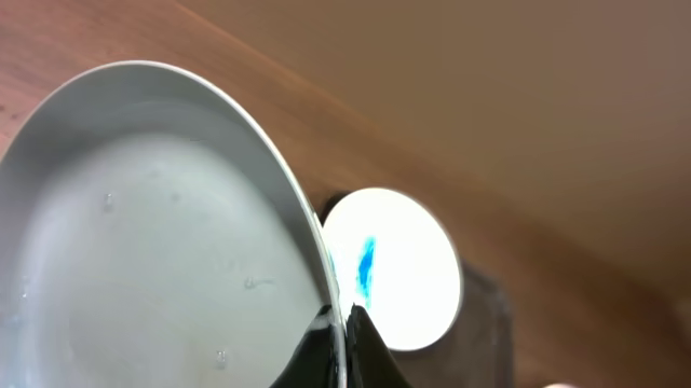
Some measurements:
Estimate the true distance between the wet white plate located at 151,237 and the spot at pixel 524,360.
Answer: approx. 481 millimetres
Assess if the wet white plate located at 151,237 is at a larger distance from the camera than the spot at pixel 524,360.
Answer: no
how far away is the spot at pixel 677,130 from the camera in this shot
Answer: approx. 482 millimetres
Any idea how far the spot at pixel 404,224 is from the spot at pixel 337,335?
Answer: approx. 379 millimetres
